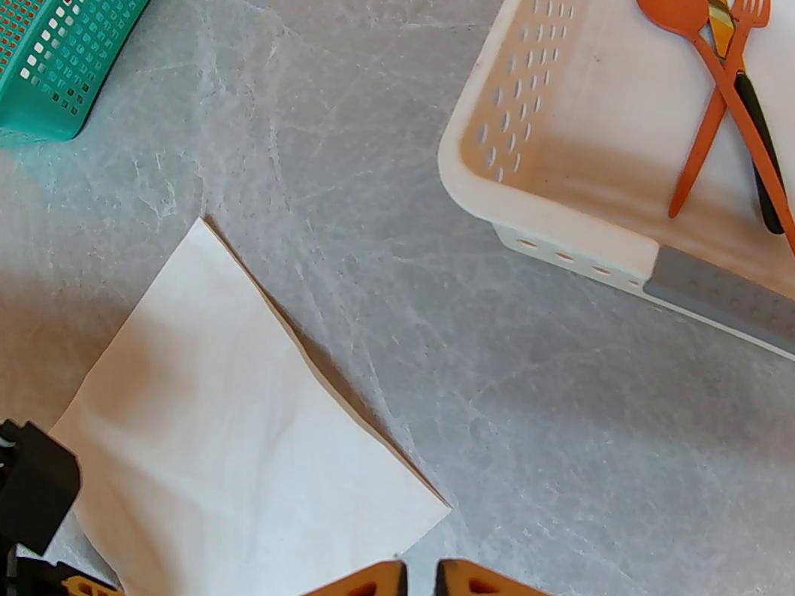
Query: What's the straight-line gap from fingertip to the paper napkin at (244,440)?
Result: 161 mm
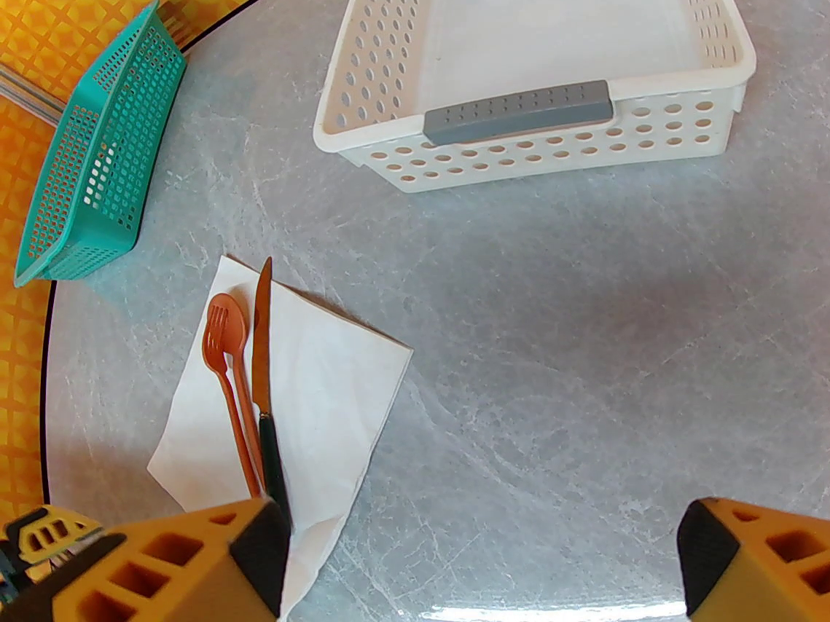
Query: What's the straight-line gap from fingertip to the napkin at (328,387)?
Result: 209 mm
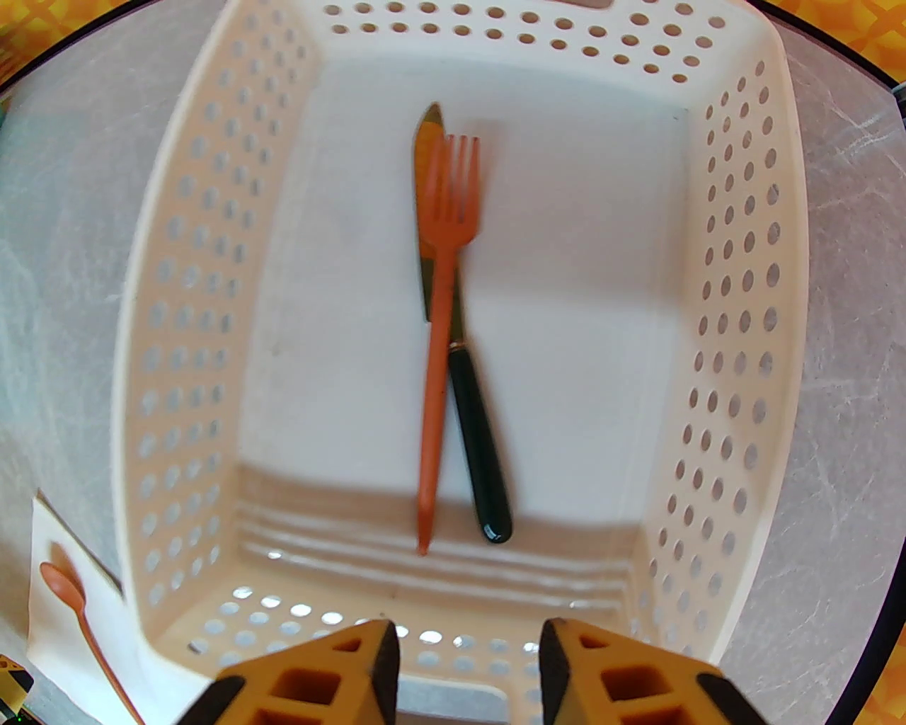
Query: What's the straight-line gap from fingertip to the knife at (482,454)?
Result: 106 mm
